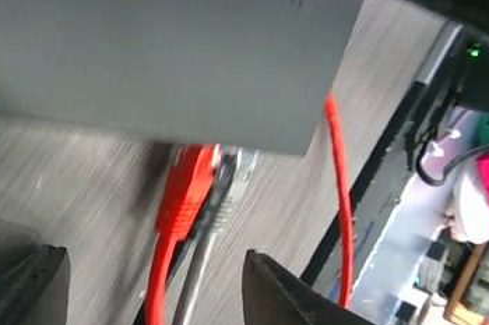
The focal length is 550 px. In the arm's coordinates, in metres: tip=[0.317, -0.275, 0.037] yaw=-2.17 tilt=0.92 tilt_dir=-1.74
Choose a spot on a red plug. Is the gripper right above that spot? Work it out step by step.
Red plug: pixel (186, 189)
Where the gripper would land: (92, 226)
Offset right in the image ≈ 0.024 m
Offset up in the image ≈ 0.007 m
Image right, in the arm's axes = (cos(yaw), sin(yaw)) = (cos(-2.17), sin(-2.17)) = (-0.564, -0.826)
Image up, in the arm's axes = (-sin(yaw), cos(yaw)) = (0.826, -0.564)
Move = offset right × image right + offset up × image up = 0.024 × (-0.564, -0.826) + 0.007 × (0.826, -0.564) = (-0.008, -0.024) m
New position = tip + move = (0.317, -0.275) + (-0.008, -0.024) = (0.309, -0.299) m
Distance to move = √((-0.008)² + (-0.024)²) = 0.025 m
Lined up (within 0.02 m)? 0.025 ≥ 0.02, so no
